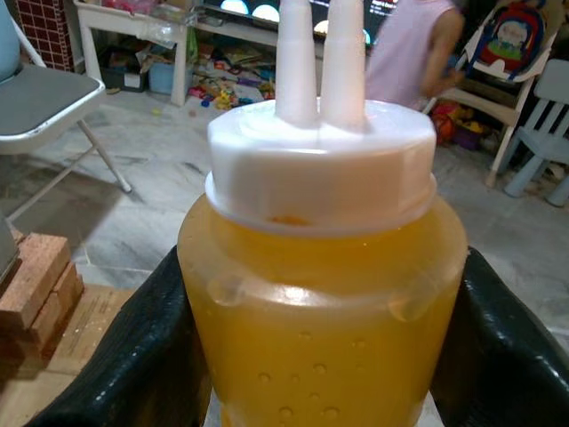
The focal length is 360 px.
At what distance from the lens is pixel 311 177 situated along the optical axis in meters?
0.060

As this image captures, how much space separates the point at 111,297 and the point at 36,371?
21.6 cm

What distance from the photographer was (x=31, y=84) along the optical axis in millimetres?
930

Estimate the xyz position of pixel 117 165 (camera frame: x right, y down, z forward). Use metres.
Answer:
(-0.639, -0.169, 1.376)

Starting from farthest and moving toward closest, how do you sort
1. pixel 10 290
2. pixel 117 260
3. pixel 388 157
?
pixel 117 260
pixel 10 290
pixel 388 157

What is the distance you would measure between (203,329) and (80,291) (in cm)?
102.8

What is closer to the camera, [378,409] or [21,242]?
[378,409]

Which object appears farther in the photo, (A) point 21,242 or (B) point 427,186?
(A) point 21,242

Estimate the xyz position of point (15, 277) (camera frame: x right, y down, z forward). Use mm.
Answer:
(-550, 139, 733)

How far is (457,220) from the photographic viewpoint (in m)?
0.072

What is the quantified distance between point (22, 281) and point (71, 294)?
0.167 m

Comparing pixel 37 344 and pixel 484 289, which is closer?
pixel 484 289

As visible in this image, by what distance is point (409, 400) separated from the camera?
6.6 centimetres

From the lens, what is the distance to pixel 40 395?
2.444ft

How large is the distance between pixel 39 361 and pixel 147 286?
3.094 feet

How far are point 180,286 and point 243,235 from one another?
15 mm

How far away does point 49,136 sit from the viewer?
32.67 inches

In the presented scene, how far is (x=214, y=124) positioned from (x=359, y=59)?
29 millimetres

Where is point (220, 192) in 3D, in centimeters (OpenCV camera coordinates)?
(-1.1, -0.3, 6.2)

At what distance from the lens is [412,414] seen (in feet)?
0.230

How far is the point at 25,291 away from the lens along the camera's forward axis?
72.1 cm

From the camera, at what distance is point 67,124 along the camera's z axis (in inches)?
34.63

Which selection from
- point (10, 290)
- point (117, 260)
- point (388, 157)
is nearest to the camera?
point (388, 157)
